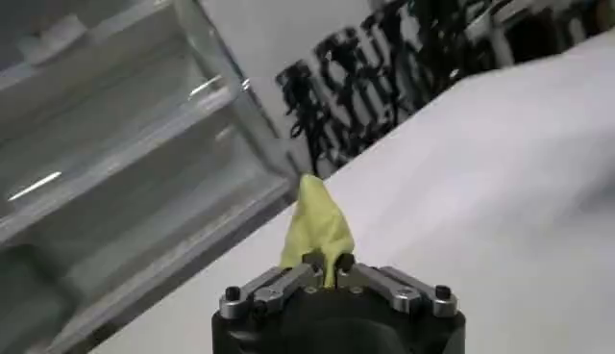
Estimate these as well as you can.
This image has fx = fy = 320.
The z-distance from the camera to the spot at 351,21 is 1.76 meters.
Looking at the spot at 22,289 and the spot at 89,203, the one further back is the spot at 89,203.
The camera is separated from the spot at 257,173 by 1.44 meters.
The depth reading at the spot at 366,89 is 1.39 meters.
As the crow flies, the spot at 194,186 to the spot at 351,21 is 1.23 meters.
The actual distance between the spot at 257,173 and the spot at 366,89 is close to 0.61 meters.
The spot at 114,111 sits 1.26 meters from the camera.
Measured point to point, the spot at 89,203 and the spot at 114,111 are 0.38 meters apart.
